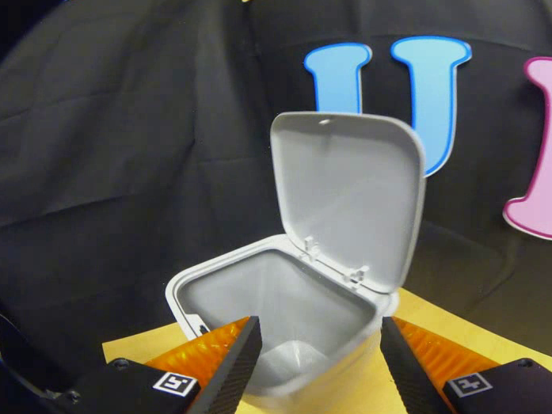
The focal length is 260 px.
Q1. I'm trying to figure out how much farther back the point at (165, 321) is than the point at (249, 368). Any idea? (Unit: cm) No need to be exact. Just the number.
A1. 70

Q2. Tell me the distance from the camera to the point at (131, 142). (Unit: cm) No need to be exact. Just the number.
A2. 62

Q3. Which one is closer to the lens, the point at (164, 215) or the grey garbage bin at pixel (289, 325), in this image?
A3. grey garbage bin at pixel (289, 325)

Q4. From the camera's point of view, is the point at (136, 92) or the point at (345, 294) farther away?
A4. point at (136, 92)

